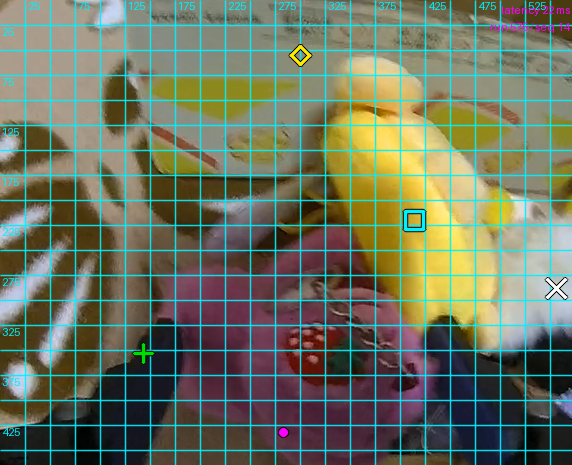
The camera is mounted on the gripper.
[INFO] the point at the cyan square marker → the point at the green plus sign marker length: 7.5 cm
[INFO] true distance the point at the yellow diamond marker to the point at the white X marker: 11.4 cm
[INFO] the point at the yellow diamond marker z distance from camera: 13.3 cm
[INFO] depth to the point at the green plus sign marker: 9.4 cm
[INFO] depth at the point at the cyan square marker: 10.4 cm
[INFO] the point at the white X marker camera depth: 11.1 cm
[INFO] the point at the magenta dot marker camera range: 10.7 cm
